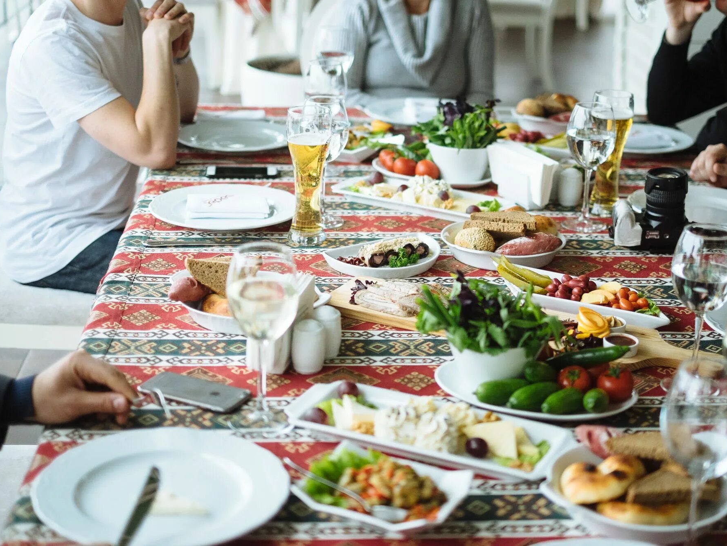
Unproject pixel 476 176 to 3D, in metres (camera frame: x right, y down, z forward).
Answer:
(0.28, -0.23, 2.05)

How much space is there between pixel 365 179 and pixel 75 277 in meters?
0.75

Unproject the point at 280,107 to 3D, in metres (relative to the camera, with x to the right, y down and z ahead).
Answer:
(-0.27, -0.55, 2.79)

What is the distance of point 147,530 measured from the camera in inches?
31.9

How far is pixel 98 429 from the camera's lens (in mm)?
1012

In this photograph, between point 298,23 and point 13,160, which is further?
point 298,23

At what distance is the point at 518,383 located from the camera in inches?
42.1

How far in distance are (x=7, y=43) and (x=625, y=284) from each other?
631 centimetres

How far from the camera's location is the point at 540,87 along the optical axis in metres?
6.43

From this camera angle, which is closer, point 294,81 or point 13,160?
point 13,160

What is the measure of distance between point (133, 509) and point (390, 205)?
1.19 meters

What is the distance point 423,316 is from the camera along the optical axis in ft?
3.57

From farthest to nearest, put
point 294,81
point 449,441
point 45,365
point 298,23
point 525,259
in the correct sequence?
1. point 298,23
2. point 294,81
3. point 45,365
4. point 525,259
5. point 449,441

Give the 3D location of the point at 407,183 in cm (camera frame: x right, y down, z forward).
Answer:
(11, -21, 200)

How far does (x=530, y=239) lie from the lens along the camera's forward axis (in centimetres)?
157

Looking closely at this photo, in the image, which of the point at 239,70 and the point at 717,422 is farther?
the point at 239,70

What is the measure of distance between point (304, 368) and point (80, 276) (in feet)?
3.56

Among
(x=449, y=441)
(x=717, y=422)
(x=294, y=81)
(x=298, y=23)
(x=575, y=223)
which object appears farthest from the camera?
(x=298, y=23)

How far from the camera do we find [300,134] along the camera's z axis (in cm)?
162

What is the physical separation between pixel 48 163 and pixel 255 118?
658mm

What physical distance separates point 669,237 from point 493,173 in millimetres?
476

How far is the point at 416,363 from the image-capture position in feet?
4.01

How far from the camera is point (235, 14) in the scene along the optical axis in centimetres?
571
